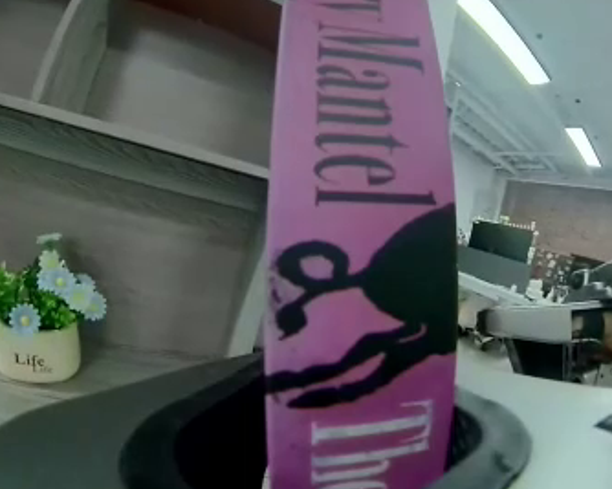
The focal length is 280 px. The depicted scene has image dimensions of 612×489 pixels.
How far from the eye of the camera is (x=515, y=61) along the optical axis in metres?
1.46

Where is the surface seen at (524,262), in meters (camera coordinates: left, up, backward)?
(-1.840, -0.204, -1.958)

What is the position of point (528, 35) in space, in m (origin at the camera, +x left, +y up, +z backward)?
(-1.896, 1.741, -1.523)

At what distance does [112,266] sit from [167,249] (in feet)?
0.30

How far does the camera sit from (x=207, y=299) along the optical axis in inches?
18.49

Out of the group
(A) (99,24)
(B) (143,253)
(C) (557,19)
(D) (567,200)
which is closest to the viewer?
(A) (99,24)

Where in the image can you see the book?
[356,196]

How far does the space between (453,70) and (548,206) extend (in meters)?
3.36

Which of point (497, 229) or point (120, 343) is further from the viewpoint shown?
point (497, 229)

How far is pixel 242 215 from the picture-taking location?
453 millimetres

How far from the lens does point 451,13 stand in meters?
0.52

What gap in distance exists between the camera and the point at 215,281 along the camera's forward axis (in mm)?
466

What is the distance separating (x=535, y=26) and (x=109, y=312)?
9.920 ft

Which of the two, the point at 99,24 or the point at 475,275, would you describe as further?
the point at 475,275

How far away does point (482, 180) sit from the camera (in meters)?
4.35

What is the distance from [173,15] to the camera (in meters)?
0.32

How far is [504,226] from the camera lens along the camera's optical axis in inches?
85.76

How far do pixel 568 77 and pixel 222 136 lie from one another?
3.42 m
